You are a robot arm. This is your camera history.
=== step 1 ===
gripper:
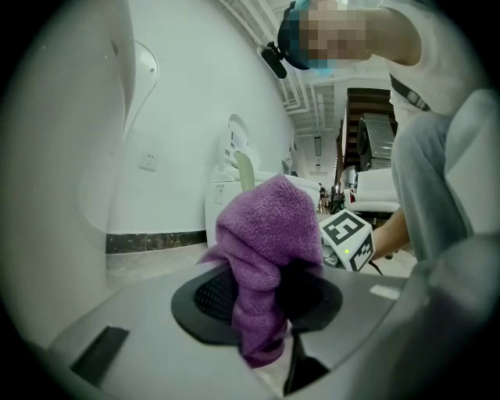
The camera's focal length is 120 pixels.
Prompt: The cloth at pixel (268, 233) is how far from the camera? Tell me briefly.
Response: It's about 0.07 m away.

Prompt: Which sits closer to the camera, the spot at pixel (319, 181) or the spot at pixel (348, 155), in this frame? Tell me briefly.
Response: That would be the spot at pixel (348, 155).

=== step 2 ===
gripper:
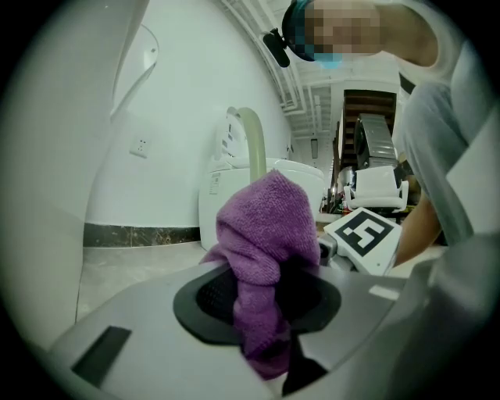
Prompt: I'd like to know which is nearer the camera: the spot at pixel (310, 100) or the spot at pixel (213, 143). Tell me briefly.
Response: The spot at pixel (213, 143) is the nearer one.

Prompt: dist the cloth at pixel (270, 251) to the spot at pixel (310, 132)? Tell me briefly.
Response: approx 3.82 m

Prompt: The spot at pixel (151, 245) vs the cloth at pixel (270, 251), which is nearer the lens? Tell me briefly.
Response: Should be the cloth at pixel (270, 251).

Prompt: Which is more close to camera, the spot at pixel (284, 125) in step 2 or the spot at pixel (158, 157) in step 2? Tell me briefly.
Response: Should be the spot at pixel (158, 157) in step 2.

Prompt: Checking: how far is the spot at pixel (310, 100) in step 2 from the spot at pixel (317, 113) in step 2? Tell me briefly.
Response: I'd say 0.46 m.

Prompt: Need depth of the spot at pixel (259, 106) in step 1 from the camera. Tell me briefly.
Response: Its depth is about 1.29 m.

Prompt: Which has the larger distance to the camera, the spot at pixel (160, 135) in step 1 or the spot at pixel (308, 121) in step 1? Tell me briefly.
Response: The spot at pixel (308, 121) in step 1 is farther.

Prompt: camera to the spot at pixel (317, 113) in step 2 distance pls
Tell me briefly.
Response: Its depth is about 2.16 m.

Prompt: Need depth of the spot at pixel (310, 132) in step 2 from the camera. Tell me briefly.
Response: The camera is 2.89 m from the spot at pixel (310, 132) in step 2.

